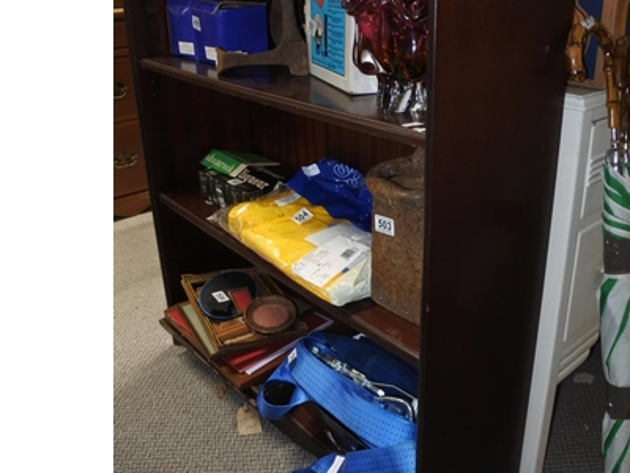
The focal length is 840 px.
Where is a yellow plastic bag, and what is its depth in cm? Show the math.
Position in the image: (306, 245)
Opposite edges: (233, 205), (369, 281)
Apparent span = √((369 − 233)² + (281 − 205)²) = 156 px
Physical span ≈ 29.8 cm
Distance from the camera = focal length × physical span / apparent span = 840 × 29.8 / 156 = 160.5 cm
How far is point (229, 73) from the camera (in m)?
1.642
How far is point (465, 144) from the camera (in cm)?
122.1
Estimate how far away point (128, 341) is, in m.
2.109
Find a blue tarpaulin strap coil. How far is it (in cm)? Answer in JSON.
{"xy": [347, 412], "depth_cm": 155.1}
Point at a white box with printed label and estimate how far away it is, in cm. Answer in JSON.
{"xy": [337, 21], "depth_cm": 149.6}
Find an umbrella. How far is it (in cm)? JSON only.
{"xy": [615, 273], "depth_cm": 133.9}
